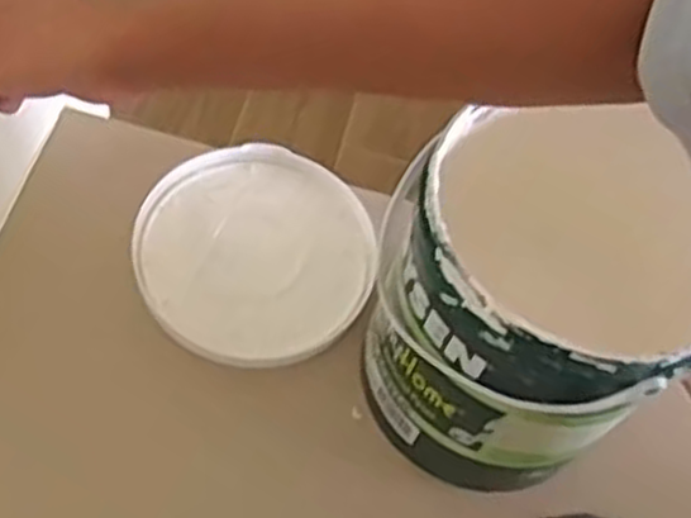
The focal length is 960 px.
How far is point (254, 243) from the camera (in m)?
0.68
